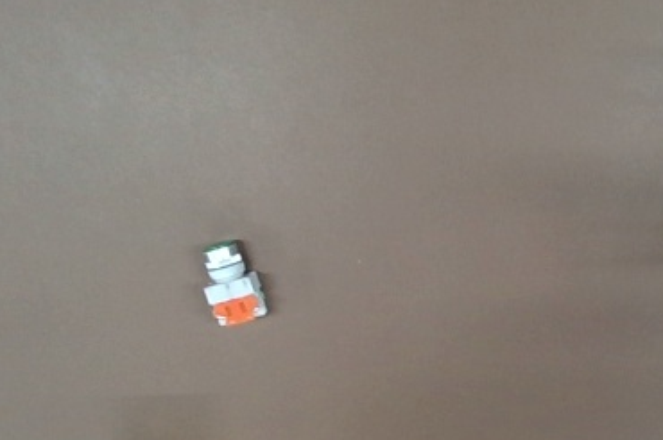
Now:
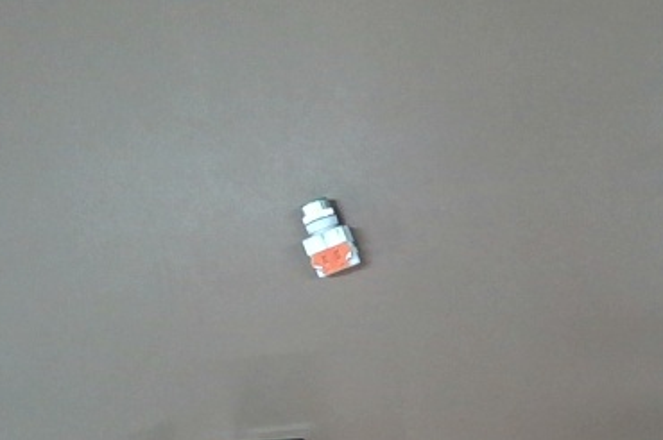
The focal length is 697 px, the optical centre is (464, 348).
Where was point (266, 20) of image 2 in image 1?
[172, 32]
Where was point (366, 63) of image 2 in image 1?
[287, 97]
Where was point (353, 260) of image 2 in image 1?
[260, 312]
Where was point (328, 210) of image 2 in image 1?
[236, 256]
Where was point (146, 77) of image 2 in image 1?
[20, 77]
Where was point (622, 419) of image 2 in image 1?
out of view
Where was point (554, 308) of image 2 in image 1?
[464, 371]
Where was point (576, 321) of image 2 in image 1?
[484, 385]
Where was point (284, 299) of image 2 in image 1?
[178, 339]
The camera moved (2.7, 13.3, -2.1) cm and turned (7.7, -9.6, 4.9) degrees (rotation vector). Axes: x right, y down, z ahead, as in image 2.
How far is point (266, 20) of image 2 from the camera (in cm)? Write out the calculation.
Match in image 1: (172, 32)
Lens distortion: small
Corrected for the turn = (172, 32) rotated by (-7.7, 9.6, -4.9) degrees = (292, 171)
Parallax in y = 171 - 20 = 151 px
Pixels from centre = 171 - 348 = -177 px
Depth = (focal length * move down - pixels from centre * move ahead) / parallax = (697 * 13.3 - (-177) * (-2.1)) / 151 = (9270.1 - 371.7) / 151 = 8898.4 / 151 = 58.9 cm
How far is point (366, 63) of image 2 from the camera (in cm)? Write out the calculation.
Match in image 1: (287, 97)
Lens distortion: small
Corrected for the turn = (287, 97) rotated by (-7.7, 9.6, -4.9) degrees = (396, 214)
Parallax in y = 214 - 63 = 151 px
Pixels from centre = 214 - 348 = -134 px
Depth = (focal length * move down - pixels from centre * move ahead) / parallax = (697 * 13.3 - (-134) * (-2.1)) / 151 = (9270.1 - 281.4) / 151 = 8988.7 / 151 = 59.5 cm
